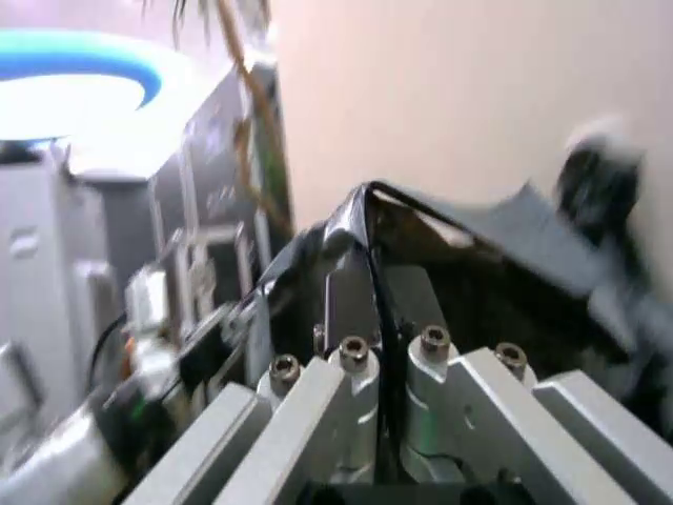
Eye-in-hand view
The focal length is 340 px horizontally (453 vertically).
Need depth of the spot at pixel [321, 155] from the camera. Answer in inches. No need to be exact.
Seen from the camera, the spot at pixel [321, 155] lies at a depth of 30 inches.
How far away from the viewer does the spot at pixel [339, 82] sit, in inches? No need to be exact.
The distance between the lens and the spot at pixel [339, 82] is 28 inches.
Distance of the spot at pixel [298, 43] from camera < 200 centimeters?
yes
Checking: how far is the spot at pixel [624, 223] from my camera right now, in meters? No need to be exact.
Seen from the camera, the spot at pixel [624, 223] lies at a depth of 0.36 meters.
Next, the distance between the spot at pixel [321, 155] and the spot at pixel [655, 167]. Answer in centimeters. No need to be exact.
The Euclidean distance from the spot at pixel [321, 155] to the spot at pixel [655, 167] measures 55 centimeters.
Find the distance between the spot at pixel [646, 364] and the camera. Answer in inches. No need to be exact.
Looking through the camera, the spot at pixel [646, 364] is about 12 inches away.
